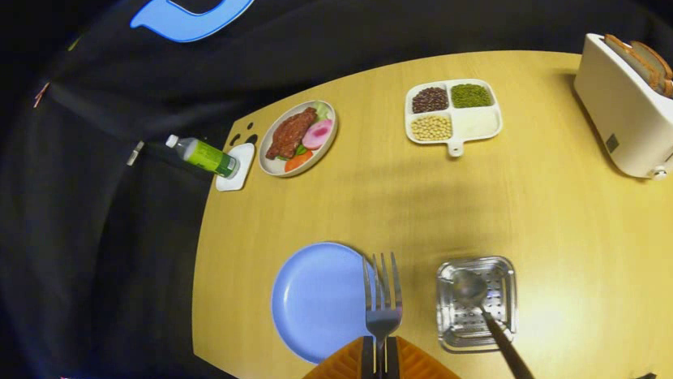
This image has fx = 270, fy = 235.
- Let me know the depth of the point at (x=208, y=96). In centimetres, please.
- It's about 74.8 centimetres away.
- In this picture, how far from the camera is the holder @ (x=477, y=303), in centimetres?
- The camera is 22.9 centimetres from the holder @ (x=477, y=303).
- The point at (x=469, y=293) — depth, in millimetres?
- That's 240 millimetres.
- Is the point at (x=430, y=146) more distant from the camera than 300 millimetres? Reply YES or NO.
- YES.
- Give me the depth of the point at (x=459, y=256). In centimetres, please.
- I'd say 30.2 centimetres.
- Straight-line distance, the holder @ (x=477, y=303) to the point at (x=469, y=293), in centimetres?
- 1.7 centimetres
